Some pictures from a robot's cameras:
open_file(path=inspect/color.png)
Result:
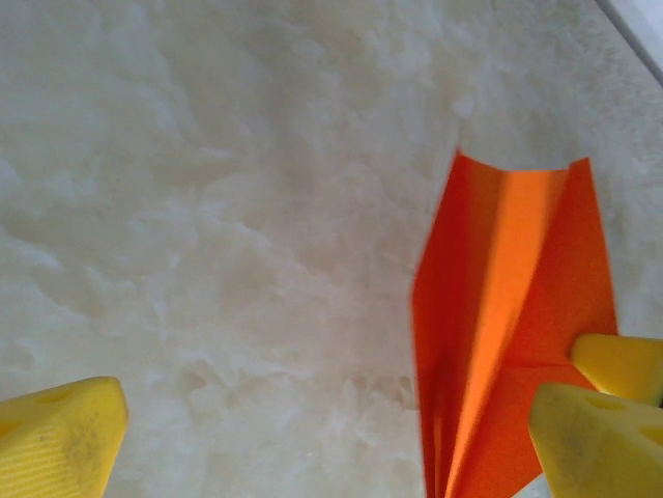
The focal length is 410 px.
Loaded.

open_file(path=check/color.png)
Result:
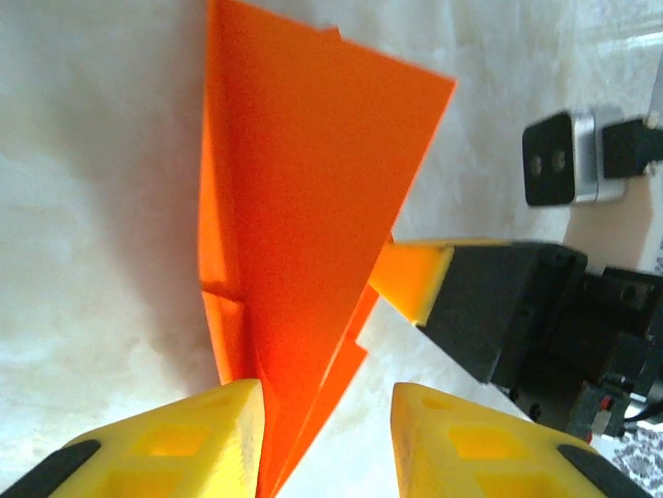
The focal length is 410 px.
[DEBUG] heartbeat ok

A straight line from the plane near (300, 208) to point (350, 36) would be 9.5 cm long.
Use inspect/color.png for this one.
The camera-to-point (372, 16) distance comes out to 25.9 cm.
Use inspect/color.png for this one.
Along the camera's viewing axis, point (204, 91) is 19.8 cm out.
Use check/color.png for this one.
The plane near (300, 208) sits 12.5 cm from the camera.
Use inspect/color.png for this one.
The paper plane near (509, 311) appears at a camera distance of 18.2 cm.
